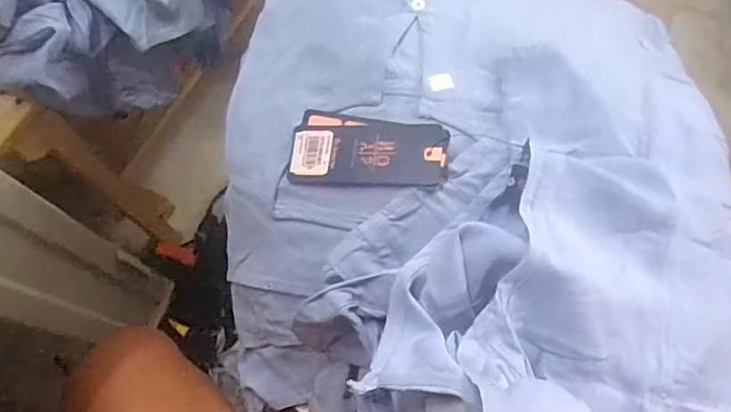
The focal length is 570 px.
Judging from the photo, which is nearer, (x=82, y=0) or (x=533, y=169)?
(x=533, y=169)

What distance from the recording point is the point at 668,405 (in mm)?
351

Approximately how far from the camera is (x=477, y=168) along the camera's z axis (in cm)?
39.9

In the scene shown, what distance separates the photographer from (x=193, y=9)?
25.07 inches

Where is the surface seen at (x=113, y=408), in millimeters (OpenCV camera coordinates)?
(-192, 154, 430)

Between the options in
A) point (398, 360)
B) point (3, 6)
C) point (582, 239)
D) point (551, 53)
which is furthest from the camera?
point (3, 6)

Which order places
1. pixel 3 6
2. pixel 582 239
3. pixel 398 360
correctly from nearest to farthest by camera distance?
1. pixel 398 360
2. pixel 582 239
3. pixel 3 6

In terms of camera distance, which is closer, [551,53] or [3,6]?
[551,53]

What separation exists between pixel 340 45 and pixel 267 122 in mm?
84

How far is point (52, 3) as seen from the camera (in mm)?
540

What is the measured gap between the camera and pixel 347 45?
1.451 feet

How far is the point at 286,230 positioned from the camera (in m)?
0.433

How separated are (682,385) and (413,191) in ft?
0.686

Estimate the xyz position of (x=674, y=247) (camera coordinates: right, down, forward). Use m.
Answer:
(0.202, 0.027, 0.370)

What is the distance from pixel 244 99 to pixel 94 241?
12.20 inches

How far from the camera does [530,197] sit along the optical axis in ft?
1.174

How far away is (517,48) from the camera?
419 millimetres

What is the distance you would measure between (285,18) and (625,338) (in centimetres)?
36.4

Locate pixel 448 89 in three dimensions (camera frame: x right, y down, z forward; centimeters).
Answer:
(6.1, -8.5, 41.4)

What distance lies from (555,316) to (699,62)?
1041mm

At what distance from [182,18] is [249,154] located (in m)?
0.261

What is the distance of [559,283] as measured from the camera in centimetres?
32.6

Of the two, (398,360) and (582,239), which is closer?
(398,360)
